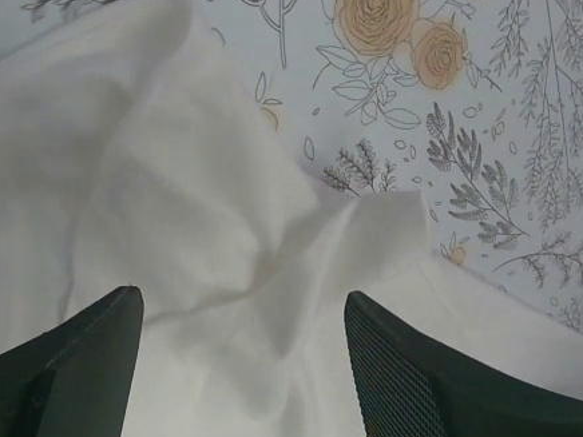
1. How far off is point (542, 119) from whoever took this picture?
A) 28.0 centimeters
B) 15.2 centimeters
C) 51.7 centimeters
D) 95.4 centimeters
A)
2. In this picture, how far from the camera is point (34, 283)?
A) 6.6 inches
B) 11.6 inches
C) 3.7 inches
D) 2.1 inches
A)
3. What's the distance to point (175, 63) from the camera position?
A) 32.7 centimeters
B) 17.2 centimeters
B)
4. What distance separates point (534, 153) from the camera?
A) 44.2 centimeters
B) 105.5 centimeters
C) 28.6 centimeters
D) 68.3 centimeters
C)
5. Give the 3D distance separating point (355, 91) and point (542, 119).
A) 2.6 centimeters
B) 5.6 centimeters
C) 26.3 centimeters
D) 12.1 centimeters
D)
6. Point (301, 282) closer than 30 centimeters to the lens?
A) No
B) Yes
B)
